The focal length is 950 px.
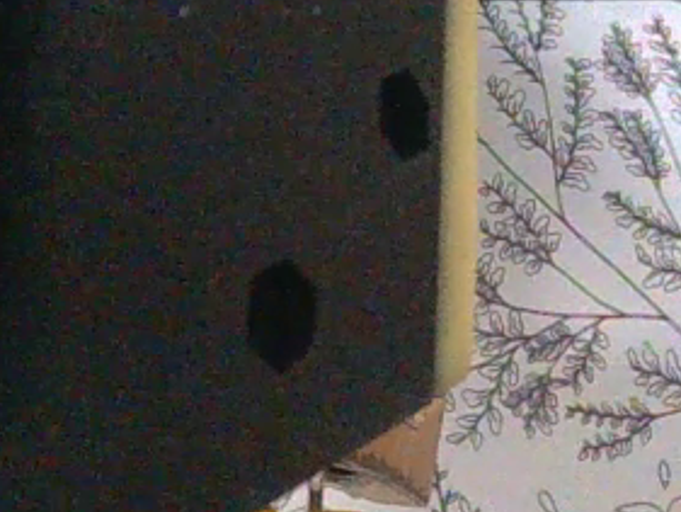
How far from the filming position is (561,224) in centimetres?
18.1

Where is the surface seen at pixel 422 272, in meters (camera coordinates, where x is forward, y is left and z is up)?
(0.061, -0.005, -0.001)

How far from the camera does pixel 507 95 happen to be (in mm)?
181

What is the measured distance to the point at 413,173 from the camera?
0.061 m

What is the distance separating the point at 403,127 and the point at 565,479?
0.416 ft

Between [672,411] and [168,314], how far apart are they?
0.514ft

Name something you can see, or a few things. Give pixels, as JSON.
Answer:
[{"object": "brass padlock", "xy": [386, 454]}, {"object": "key", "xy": [321, 496]}]

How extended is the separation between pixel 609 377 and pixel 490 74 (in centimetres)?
6.1

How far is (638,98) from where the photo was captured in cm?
18.9

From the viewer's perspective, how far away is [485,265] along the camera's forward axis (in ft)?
0.575

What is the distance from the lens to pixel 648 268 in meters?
0.184

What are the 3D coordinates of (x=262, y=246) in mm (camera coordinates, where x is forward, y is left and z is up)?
(49, 4, 1)

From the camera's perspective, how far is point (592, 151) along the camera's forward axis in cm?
18.5

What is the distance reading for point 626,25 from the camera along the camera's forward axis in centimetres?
19.1

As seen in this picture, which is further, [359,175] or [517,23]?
[517,23]

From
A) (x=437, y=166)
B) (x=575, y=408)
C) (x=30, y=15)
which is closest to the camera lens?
(x=30, y=15)

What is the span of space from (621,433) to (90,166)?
15.5 cm

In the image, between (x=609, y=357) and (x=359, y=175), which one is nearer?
(x=359, y=175)
